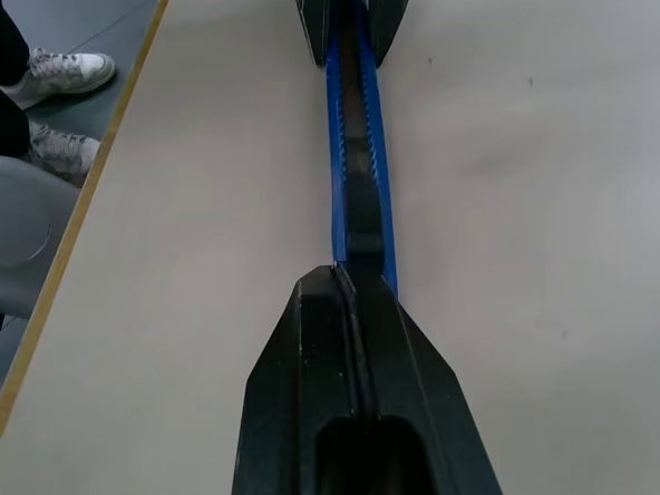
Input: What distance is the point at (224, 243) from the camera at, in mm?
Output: Approximately 118 mm.
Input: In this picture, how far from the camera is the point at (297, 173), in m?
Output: Somewhere near 0.125 m.
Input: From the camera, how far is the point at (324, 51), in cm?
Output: The point at (324, 51) sits about 13.2 cm away.
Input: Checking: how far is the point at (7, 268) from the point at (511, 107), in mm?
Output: Roughly 312 mm.
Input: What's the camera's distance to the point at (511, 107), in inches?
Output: Approximately 5.1 in.
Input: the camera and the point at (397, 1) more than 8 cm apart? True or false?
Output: True.
